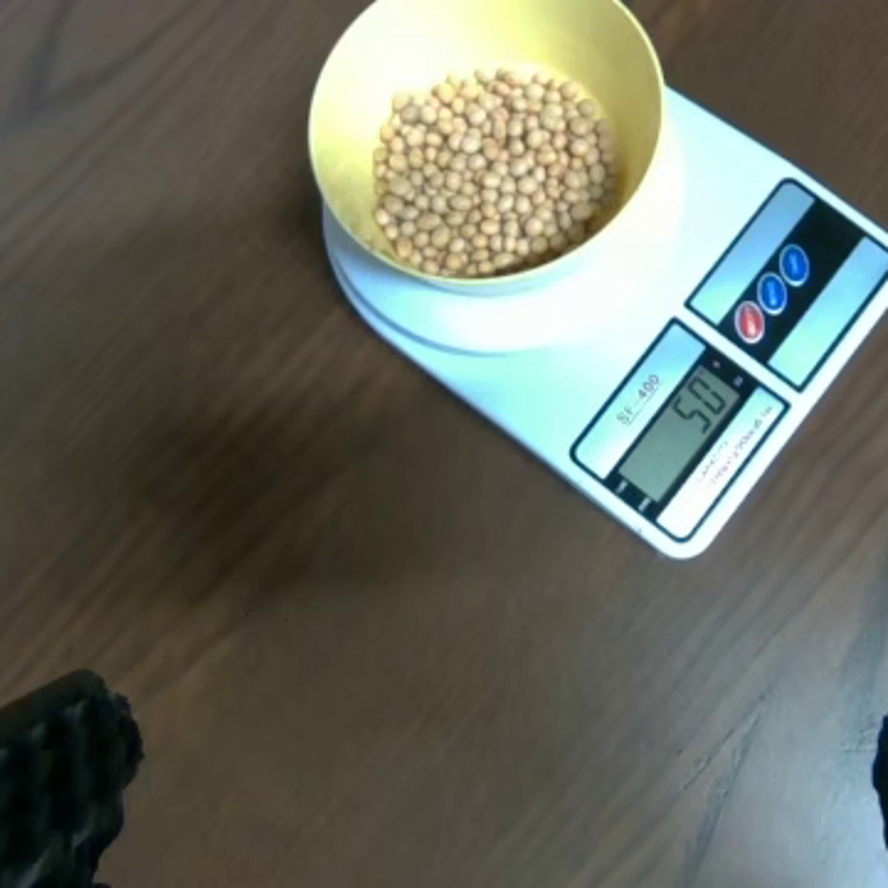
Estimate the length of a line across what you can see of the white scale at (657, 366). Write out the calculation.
True size ≈ 14.9 cm
Edge pixels: (489, 415), (715, 119)
Size in pixels = √((715 − 489)² + (415 − 119)²) = 372 px
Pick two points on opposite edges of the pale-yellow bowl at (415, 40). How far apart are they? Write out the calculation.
True size ≈ 11.7 cm
Edge pixels: (312, 146), (657, 146)
Size in pixels = 657 − 312 = 345 px
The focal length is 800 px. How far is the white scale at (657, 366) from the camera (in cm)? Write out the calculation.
Distance from the camera = focal length × true size / size in pixels = 800 × 14.9 / 372 = 32.0 cm
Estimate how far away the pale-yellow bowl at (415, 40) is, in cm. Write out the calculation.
Distance from the camera = focal length × true size / size in pixels = 800 × 11.7 / 345 = 27.1 cm
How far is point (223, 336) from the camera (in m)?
0.35
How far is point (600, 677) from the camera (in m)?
0.30
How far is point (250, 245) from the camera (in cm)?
35.6
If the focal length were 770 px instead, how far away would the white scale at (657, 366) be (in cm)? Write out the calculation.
Distance from the camera = focal length × true size / size in pixels = 770 × 14.9 / 372 = 30.8 cm
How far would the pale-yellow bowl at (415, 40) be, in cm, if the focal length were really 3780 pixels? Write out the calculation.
Distance from the camera = focal length × true size / size in pixels = 3780 × 11.7 / 345 = 128.2 cm
